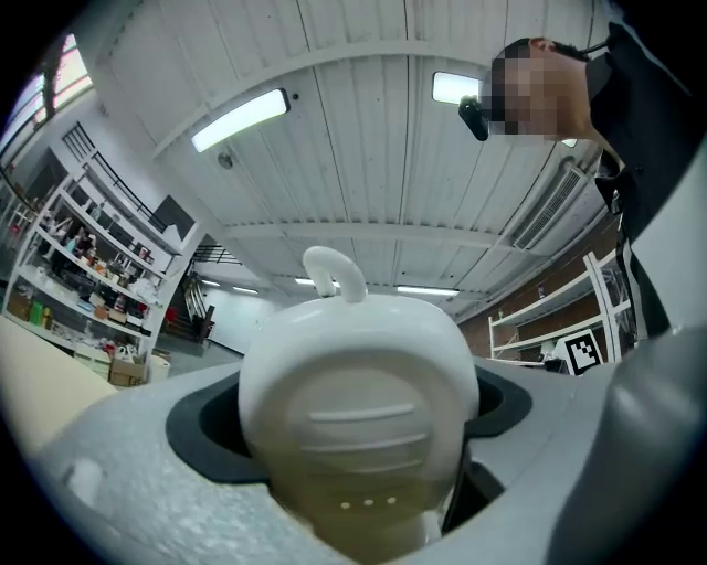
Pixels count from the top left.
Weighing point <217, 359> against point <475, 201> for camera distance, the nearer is point <475, 201>.
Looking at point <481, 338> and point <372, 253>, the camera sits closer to point <372, 253>.
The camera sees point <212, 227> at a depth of 239 cm.
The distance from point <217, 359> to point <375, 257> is 517 cm.
